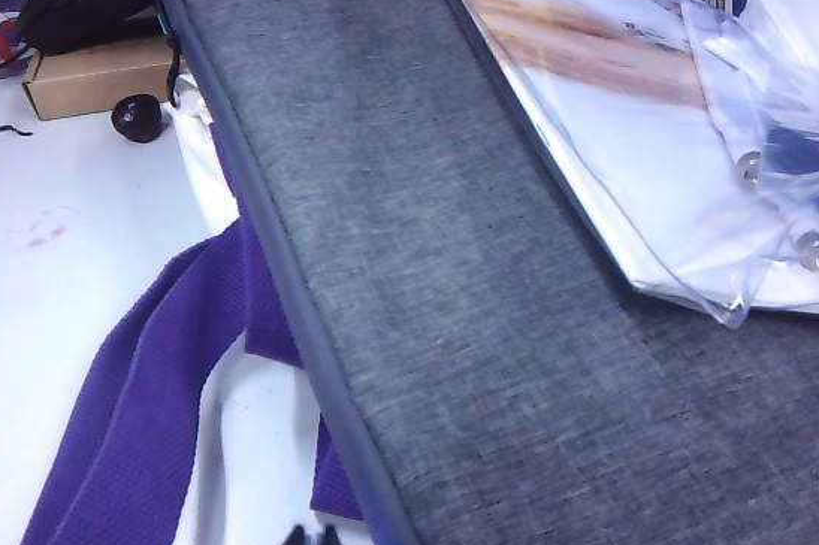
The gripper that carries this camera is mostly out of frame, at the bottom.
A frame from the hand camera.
Prompt: does the tool need to go right to center on the black ball @ 136,115
Response: no

Prompt: State whether the grey fabric case @ 574,456 appears left or right of the gripper.
Response: right

Prompt: how far forward must the claw go to be level with the black ball @ 136,115
No need to be exact. Spell it out.
Response: three hundred thirty-six millimetres

Prompt: would 20 millimetres of forward travel leave the gripper short of the grey fabric case @ 574,456
Response: yes

